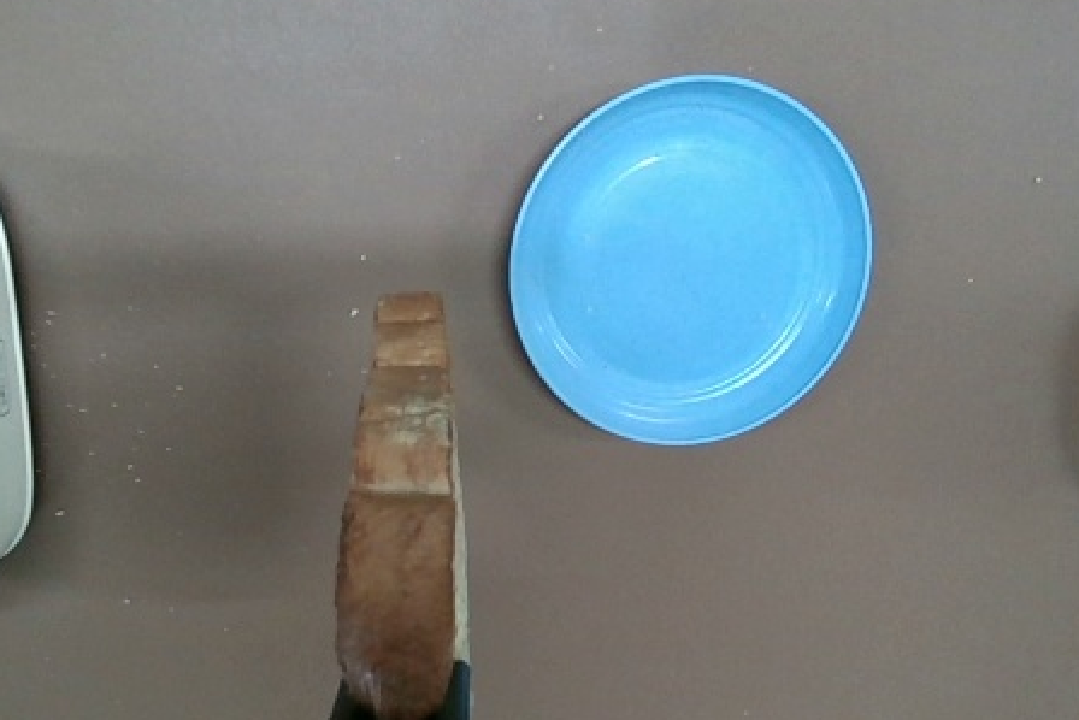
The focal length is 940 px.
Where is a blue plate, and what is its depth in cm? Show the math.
Pixel: (692, 234)
Opposite edges: (556, 393), (824, 125)
Apparent size = sqrt((824 - 556)^2 + (393 - 125)^2) = 379 px
Physical size: about 19.8 cm
Depth = focal length * physical size / apparent size = 940 * 19.8 / 379 = 49.1 cm
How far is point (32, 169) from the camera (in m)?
0.467
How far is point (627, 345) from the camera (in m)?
0.520
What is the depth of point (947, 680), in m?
0.614
